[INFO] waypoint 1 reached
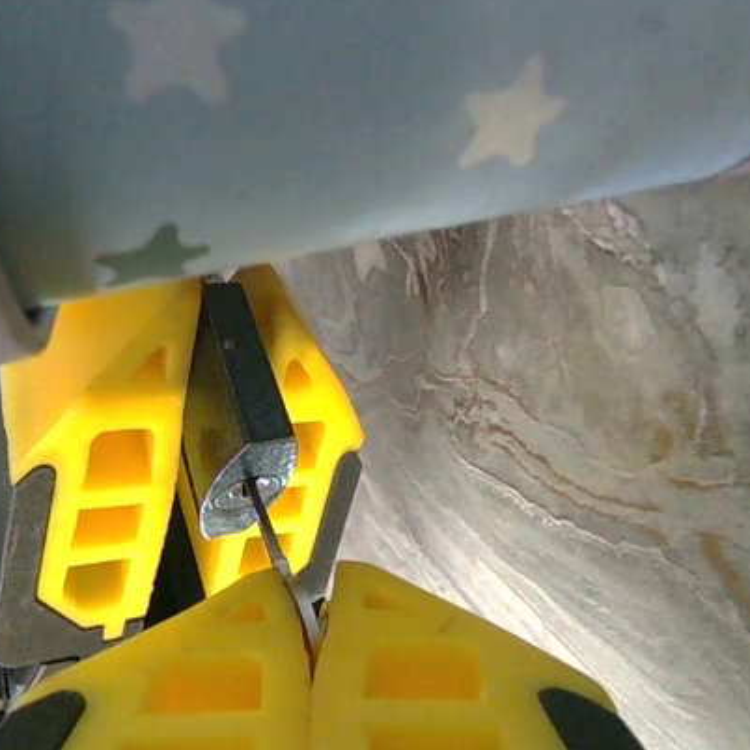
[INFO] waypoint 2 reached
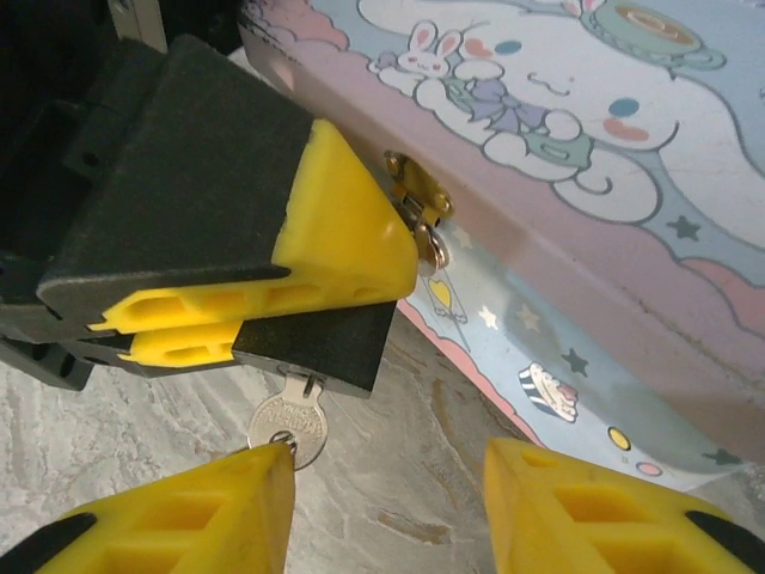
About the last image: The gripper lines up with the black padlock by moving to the left.
